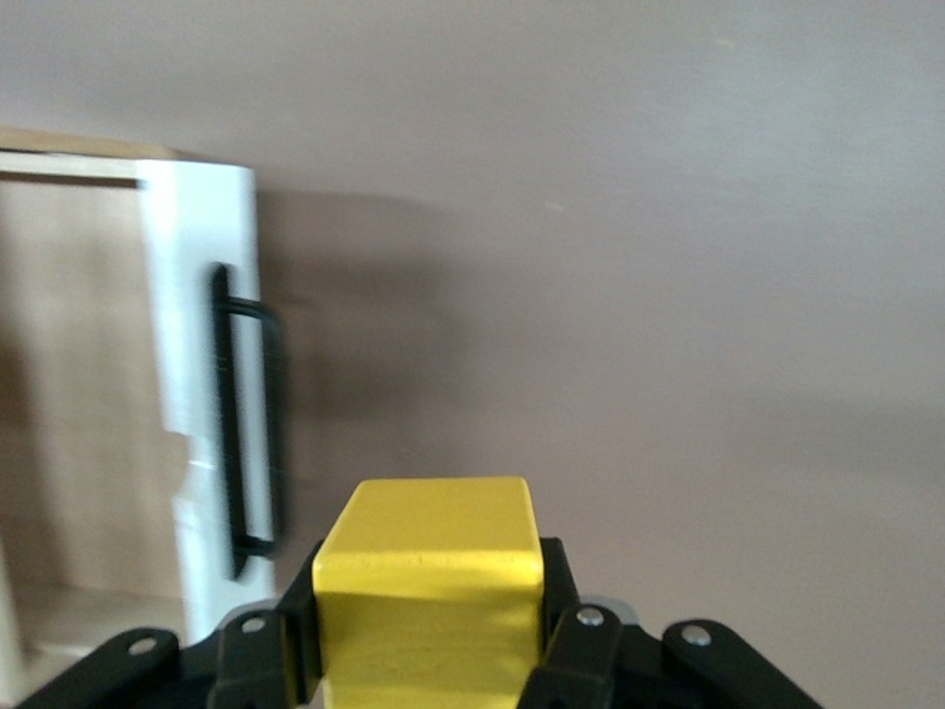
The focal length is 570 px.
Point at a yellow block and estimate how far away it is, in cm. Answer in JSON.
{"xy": [428, 572], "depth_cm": 11.8}
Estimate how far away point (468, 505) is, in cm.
14.3
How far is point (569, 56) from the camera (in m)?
0.40
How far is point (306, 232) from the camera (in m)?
0.46
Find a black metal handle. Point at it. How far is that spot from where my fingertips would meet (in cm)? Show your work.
Where the fingertips would meet: at (438, 565), depth ≈ 16.4 cm
Black metal handle: at (244, 545), depth ≈ 34.1 cm
Forward = object depth - fingertip depth = 34.1 - 16.4 = 17.7 cm
Right of the fingertips ≈ -12.8 cm
Down from the fingertips ≈ 5.4 cm
Distance = sqrt(forward^2 + right^2 + down^2) = sqrt(17.7^2 + (-12.8)^2 + 5.4^2) = 22.5 cm
